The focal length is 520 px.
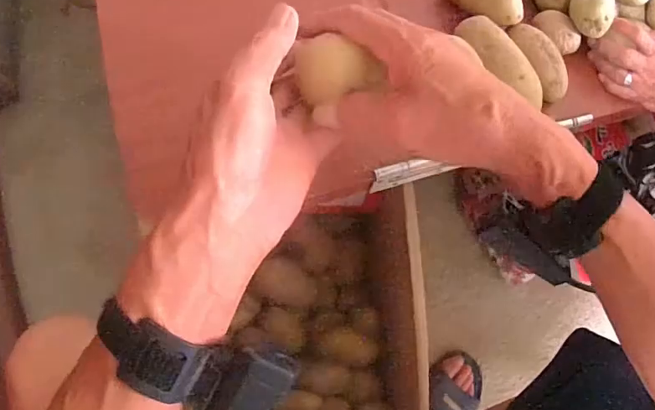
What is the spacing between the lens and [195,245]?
24.0 centimetres

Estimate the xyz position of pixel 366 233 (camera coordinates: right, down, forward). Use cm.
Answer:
(5.8, 4.2, 76.1)

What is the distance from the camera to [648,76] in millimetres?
478

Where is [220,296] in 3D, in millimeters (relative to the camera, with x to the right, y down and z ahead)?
(-53, 45, 251)

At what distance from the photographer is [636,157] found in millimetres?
491

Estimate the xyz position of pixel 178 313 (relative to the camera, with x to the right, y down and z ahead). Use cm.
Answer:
(-7.3, 5.2, 24.1)

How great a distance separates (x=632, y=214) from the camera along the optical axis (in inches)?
9.87

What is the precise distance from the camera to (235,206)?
0.247 metres

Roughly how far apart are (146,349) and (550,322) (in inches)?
31.72

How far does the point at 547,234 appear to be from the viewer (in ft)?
1.039

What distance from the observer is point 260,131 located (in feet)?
0.827

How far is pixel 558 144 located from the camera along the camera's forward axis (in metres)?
0.261

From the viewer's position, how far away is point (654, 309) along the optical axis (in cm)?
25.2
